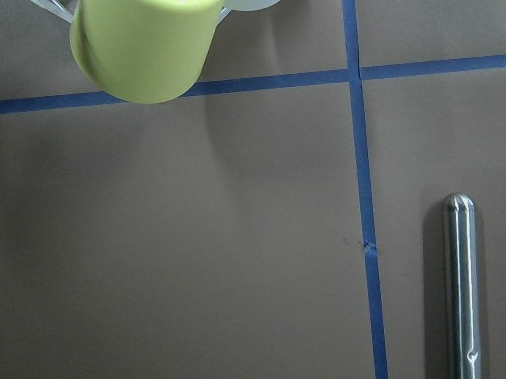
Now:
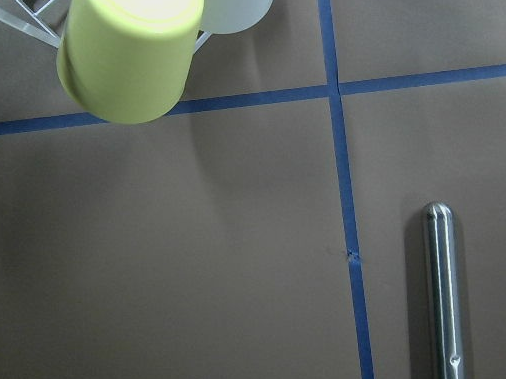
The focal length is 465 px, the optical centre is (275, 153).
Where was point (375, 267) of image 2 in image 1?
[392, 259]
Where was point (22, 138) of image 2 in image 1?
[29, 117]
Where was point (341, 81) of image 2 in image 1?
[362, 65]
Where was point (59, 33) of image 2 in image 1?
[70, 7]
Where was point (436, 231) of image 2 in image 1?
[457, 223]
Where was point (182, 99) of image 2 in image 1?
[199, 80]
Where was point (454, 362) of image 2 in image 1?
[471, 357]
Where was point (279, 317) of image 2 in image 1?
[292, 308]
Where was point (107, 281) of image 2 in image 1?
[116, 267]
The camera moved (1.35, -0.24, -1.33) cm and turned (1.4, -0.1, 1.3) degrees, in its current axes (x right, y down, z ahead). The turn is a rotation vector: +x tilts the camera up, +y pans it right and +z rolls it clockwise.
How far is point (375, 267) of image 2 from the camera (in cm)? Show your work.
Same point in image 1: (392, 259)
Lens distortion: small
With the camera's turn undone = (392, 259) rotated by (-1.4, 0.1, -1.3) degrees = (396, 268)
Shift in x = 396 - 375 = 21 px
Pixels from centre = 396 - 275 = 121 px
Depth = (focal length · move right - pixels from centre · move ahead) / shift = (465 · 1.35 - 121 · (-1.33)) / 21 = (627.75 - (-160.93)) / 21 = 788.68 / 21 = 37.6 cm
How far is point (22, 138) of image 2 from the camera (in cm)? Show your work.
Same point in image 1: (29, 117)
Lens distortion: small
With the camera's turn undone = (29, 117) rotated by (-1.4, 0.1, -1.3) degrees = (30, 134)
Shift in x = 30 - 22 = 8 px, too small to triangulate
Depth ≈ 36.0 cm
